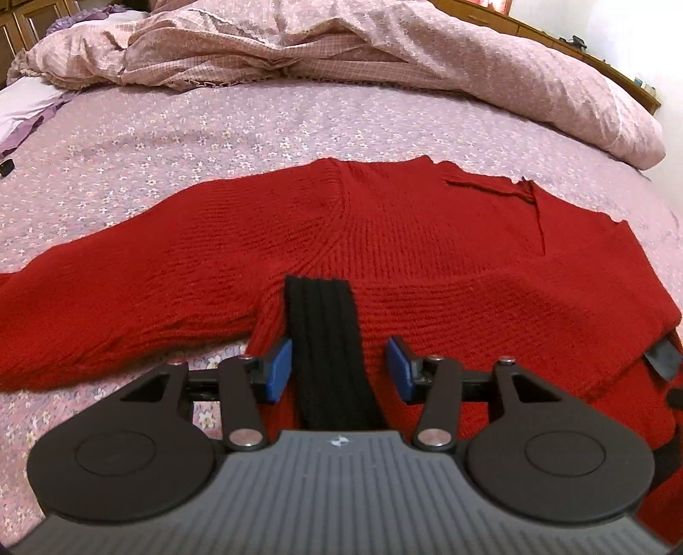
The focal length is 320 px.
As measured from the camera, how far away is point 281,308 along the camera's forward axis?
0.168m

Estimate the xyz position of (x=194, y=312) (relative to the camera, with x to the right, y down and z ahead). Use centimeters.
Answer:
(-7.9, 2.3, 15.9)

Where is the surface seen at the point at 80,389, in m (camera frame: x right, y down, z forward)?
(-0.154, 0.071, 0.131)

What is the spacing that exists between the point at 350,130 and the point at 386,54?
22.9 cm

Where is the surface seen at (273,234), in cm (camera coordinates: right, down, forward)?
(-4.7, -2.5, 21.9)

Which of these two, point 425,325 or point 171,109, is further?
point 171,109

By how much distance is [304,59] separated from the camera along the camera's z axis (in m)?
0.461

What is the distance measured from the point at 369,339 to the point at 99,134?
0.454m

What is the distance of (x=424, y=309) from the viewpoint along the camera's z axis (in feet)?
0.605

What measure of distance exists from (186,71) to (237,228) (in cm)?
40.9

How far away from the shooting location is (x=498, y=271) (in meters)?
0.211

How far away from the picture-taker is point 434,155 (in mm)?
361

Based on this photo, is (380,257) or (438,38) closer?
(380,257)

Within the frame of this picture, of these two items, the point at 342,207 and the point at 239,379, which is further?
the point at 342,207

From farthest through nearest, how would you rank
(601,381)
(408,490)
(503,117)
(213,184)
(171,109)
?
(503,117), (171,109), (213,184), (601,381), (408,490)

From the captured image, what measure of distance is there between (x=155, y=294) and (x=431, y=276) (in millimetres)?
178

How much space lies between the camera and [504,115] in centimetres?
52.2

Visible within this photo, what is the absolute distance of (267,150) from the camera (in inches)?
12.34

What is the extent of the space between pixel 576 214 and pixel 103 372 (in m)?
0.473

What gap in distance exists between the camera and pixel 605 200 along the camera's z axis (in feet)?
1.259

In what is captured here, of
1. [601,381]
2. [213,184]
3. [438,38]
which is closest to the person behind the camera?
[601,381]

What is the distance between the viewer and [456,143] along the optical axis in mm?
396

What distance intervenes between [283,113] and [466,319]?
1.152 feet
